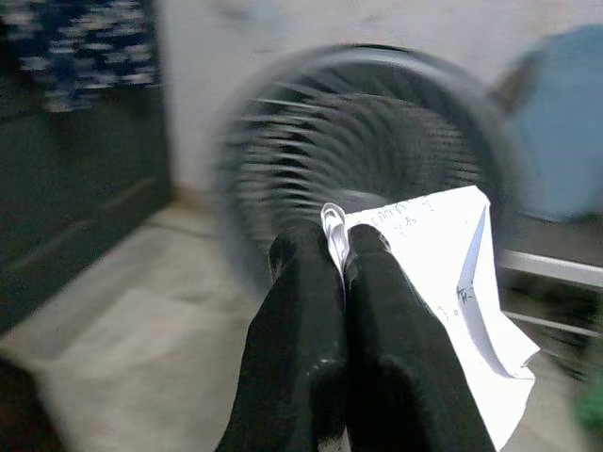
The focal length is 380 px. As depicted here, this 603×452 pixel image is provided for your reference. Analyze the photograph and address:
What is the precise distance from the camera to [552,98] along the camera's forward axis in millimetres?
879

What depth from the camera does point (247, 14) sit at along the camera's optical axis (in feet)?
3.622

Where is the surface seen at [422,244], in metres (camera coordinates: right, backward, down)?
(0.037, -0.117, 0.006)

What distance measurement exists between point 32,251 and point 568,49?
1347 millimetres

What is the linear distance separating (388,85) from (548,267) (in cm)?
70.1

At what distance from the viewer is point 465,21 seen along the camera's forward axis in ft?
3.138

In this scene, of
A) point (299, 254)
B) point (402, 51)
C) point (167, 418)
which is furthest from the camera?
point (167, 418)

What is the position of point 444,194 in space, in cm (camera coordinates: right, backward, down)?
(4.6, -12.3, -0.9)

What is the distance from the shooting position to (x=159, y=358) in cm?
91.7

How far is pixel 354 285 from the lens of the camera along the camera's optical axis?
0.231ft

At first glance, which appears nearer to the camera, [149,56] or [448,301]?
[448,301]

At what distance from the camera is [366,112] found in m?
0.276

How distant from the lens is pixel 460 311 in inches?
4.64

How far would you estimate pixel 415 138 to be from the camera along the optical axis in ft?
0.911

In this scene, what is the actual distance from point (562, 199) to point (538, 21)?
16.97 inches

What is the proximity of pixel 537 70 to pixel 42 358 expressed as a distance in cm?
134.1

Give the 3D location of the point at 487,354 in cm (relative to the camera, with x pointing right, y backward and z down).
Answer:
(5.8, -11.9, 4.1)

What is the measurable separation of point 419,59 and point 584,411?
3.191 ft

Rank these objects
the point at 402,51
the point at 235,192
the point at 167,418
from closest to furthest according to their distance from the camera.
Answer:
1. the point at 402,51
2. the point at 235,192
3. the point at 167,418

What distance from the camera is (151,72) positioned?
1.056 metres

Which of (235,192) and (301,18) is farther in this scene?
(301,18)

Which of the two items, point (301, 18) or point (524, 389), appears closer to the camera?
point (524, 389)
